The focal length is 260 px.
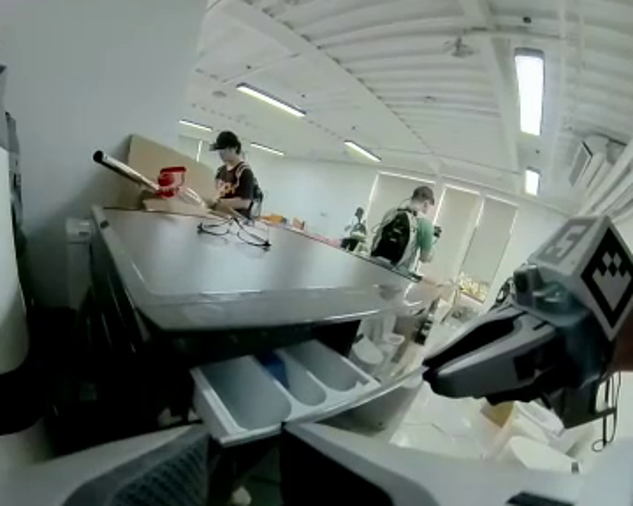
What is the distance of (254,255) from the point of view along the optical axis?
392 mm

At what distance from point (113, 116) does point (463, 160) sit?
5.332 metres

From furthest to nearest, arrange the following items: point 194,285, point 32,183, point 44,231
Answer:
1. point 44,231
2. point 32,183
3. point 194,285

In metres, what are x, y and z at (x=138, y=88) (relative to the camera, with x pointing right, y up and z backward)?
(-0.861, 0.919, -1.109)

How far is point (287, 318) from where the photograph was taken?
206 millimetres

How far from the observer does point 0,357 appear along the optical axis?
0.149 metres

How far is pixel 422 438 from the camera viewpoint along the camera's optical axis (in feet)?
5.592

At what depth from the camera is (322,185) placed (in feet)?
19.594

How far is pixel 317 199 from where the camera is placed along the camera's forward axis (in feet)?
19.562

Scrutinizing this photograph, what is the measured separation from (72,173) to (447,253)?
6473 millimetres

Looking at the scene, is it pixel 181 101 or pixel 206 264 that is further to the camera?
pixel 181 101

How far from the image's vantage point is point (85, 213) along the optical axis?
106.5cm

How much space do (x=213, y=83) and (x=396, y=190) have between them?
13.877 feet

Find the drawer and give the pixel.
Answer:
(283,383)

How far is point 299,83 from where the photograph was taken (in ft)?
11.480

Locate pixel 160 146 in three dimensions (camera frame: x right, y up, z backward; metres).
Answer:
(-0.824, 0.631, -1.289)

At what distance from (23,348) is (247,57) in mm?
3733

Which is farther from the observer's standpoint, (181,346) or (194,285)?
(194,285)
